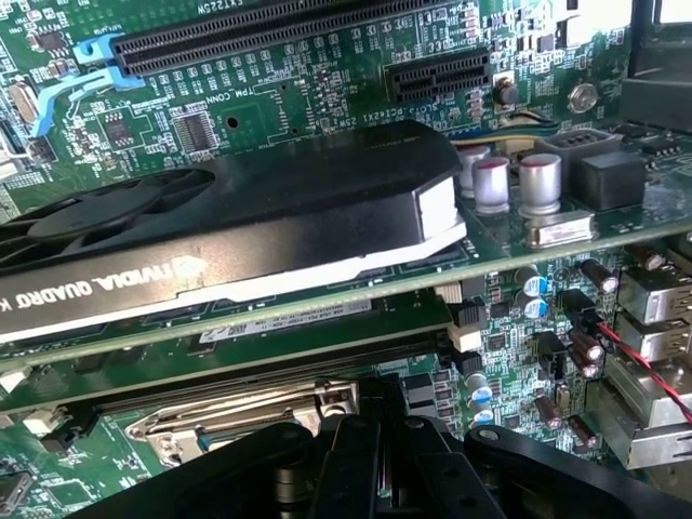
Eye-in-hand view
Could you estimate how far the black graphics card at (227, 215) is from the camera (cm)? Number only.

6.2

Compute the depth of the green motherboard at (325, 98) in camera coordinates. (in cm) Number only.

11.7

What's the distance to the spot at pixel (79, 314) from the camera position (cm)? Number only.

6.4

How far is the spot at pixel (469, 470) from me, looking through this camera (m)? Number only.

0.083

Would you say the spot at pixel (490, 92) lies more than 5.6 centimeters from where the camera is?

Yes.

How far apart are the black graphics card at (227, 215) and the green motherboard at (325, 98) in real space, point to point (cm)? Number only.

6.9

